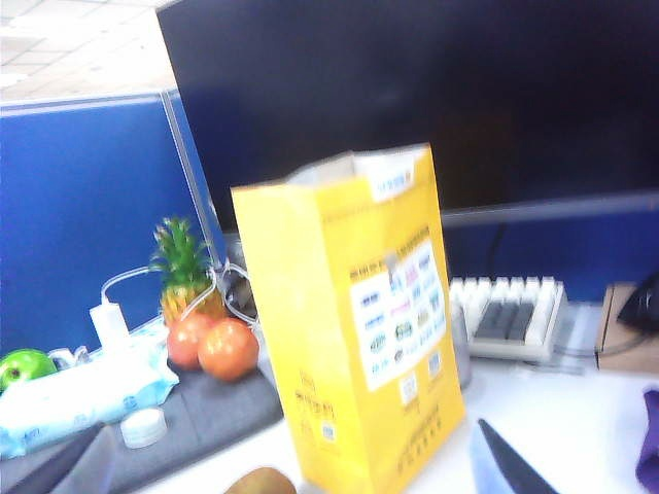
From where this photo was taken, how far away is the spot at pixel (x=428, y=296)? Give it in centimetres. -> Close to 40.7 centimetres.
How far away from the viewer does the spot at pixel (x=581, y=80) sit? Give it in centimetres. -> Estimated at 43.8 centimetres.
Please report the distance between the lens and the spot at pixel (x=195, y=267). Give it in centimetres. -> Somewhere near 77.4 centimetres.
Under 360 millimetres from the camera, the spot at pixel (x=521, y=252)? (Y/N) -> N
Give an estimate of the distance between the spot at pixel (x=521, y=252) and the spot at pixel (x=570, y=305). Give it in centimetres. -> Roughly 9.9 centimetres in a straight line.
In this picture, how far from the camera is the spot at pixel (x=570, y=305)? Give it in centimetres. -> The camera is 65.6 centimetres from the spot at pixel (x=570, y=305).
